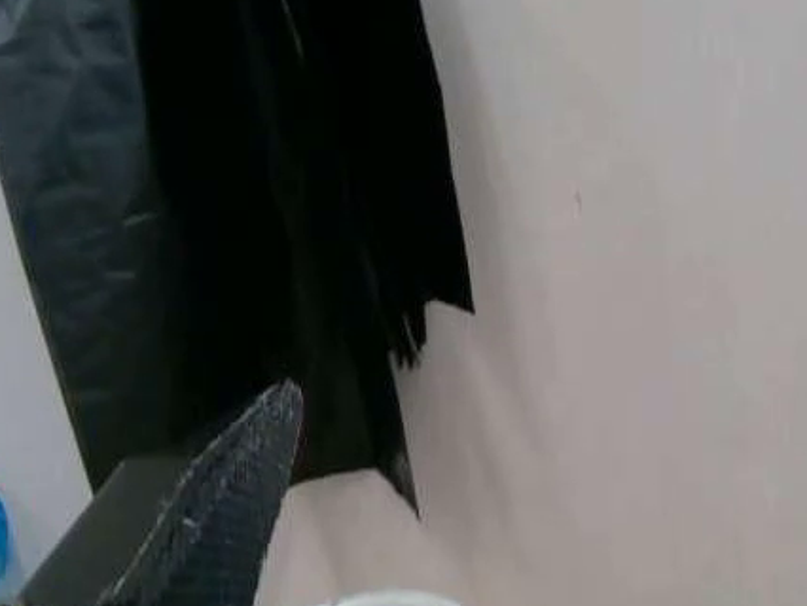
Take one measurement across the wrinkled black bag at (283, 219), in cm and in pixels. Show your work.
Actual span ≈ 29.7 cm
Edges: (12, 219), (459, 219)
Span in the image = 459 - 12 = 447 px
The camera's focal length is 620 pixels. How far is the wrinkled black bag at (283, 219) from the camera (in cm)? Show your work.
Distance = focal length · actual span / span in the image = 620 · 29.7 / 447 = 41.2 cm
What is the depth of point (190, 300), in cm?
44.3
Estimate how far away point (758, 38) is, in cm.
42.9
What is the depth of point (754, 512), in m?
0.520
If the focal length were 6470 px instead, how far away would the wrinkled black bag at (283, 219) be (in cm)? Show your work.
Distance = focal length · actual span / span in the image = 6470 · 29.7 / 447 = 429.9 cm
